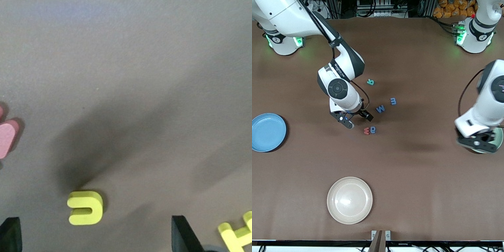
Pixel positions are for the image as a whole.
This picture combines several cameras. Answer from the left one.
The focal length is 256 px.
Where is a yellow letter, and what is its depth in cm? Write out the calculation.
Pixel: (84, 207)
Edges: (85, 190), (85, 225)
Size in the image = 225 − 190 = 35 px
Actual size ≈ 2.5 cm
Distance from the camera = focal length × actual size / size in the image = 256 × 2.5 / 35 = 18.3 cm
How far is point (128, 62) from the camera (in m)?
0.154
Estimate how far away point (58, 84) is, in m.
0.158
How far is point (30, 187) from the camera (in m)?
0.181
